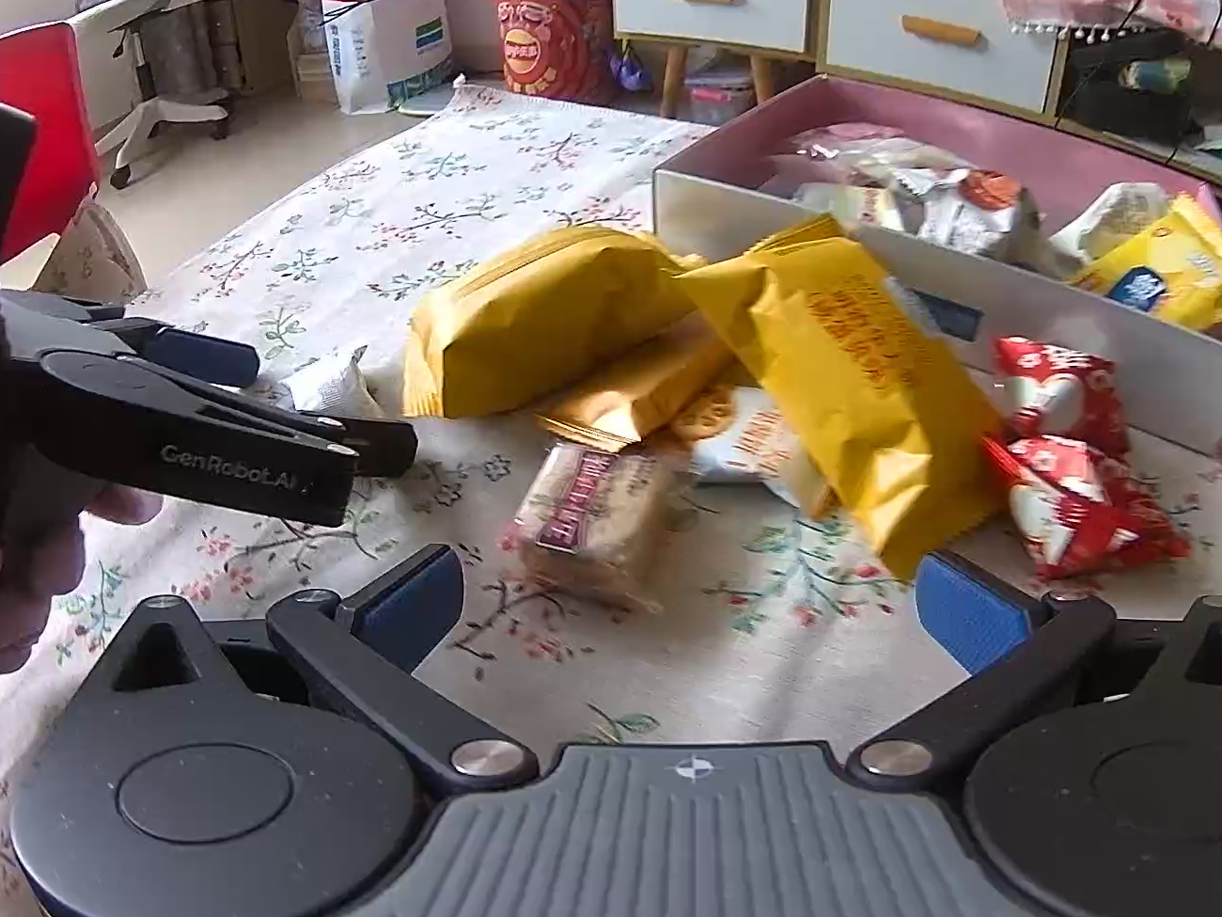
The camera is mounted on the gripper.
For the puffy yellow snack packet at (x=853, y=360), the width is 5 centimetres.
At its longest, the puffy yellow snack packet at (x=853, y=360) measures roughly 10 centimetres.
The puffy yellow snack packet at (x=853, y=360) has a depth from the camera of 18 centimetres.
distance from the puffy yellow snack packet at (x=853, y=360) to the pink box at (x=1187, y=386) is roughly 13 centimetres
